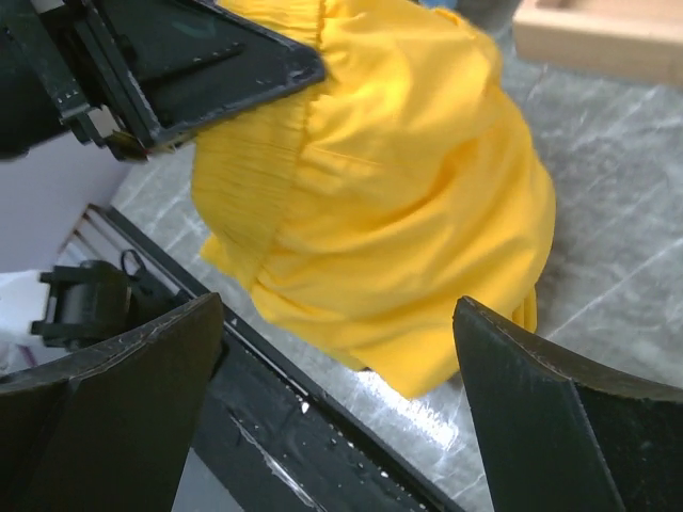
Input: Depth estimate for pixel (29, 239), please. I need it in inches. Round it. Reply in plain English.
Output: From the lens, pixel (29, 239) is about 25 inches away.
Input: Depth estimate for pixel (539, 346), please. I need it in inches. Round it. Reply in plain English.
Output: From the lens, pixel (539, 346) is about 4 inches away.
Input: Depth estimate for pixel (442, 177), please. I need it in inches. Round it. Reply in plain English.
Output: From the lens, pixel (442, 177) is about 9 inches away.
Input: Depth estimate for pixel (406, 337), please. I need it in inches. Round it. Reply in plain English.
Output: From the lens, pixel (406, 337) is about 11 inches away.
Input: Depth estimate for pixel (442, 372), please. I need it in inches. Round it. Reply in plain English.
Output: From the lens, pixel (442, 372) is about 11 inches away.
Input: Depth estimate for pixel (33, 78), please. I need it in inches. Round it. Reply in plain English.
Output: From the lens, pixel (33, 78) is about 6 inches away.
